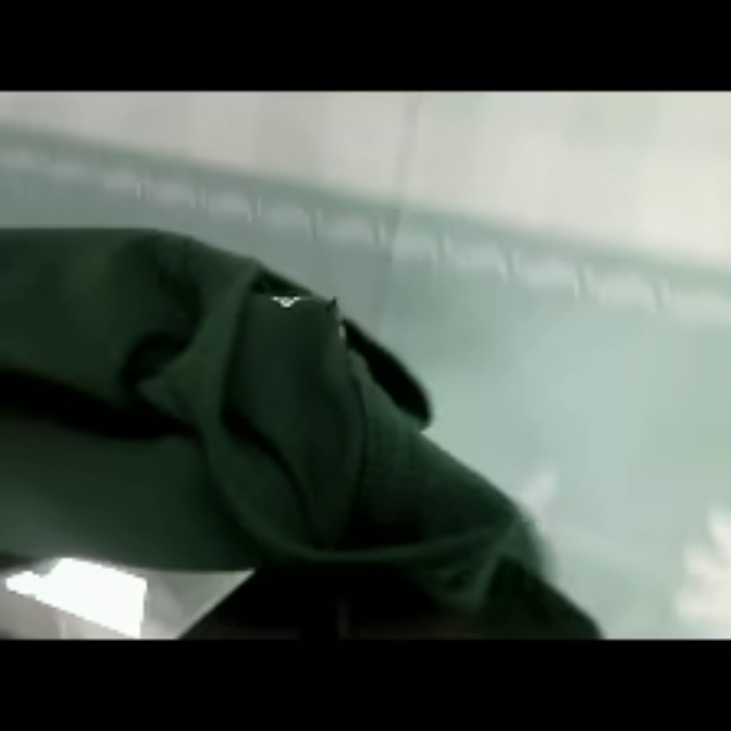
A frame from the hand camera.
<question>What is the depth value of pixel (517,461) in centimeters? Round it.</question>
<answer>38 centimeters</answer>
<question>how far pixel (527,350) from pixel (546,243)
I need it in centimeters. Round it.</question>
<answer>5 centimeters</answer>
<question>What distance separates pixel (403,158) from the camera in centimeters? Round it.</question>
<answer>39 centimeters</answer>
